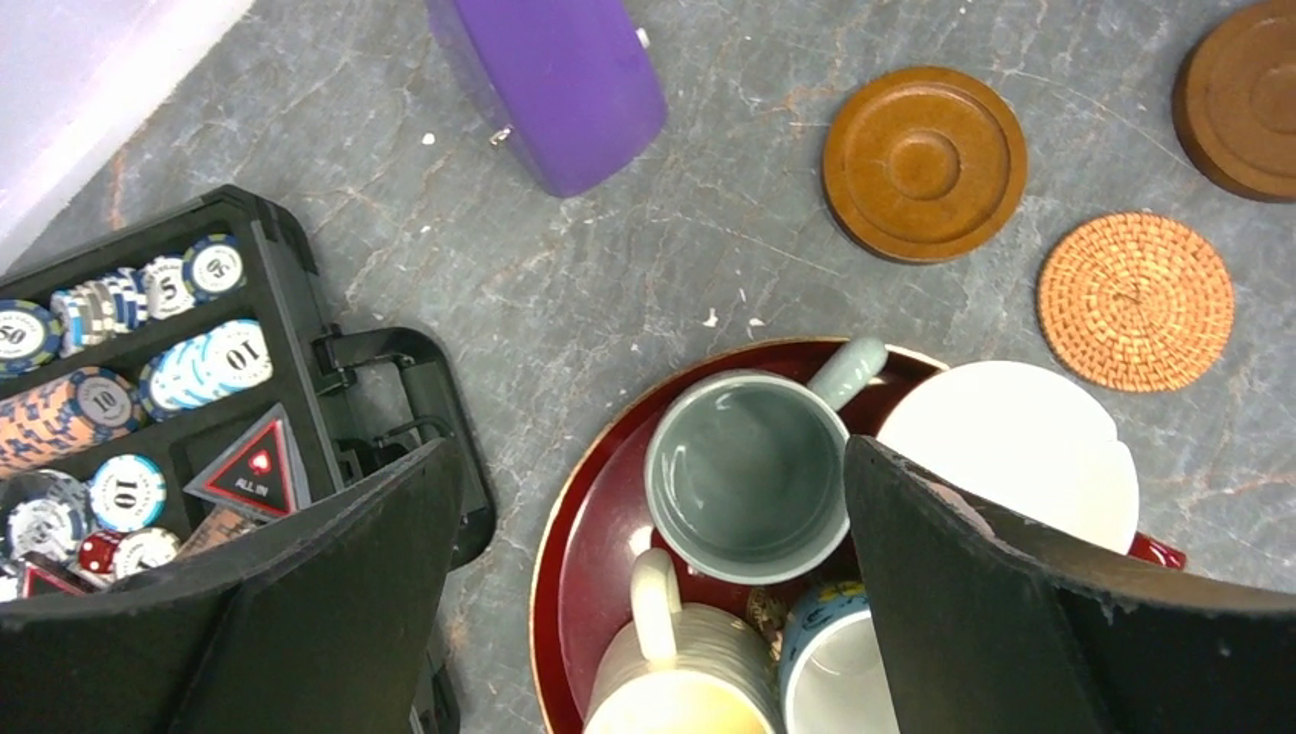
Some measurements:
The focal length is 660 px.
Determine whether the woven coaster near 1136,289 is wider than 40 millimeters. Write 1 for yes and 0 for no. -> 1
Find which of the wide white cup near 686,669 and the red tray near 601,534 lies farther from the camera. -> The red tray
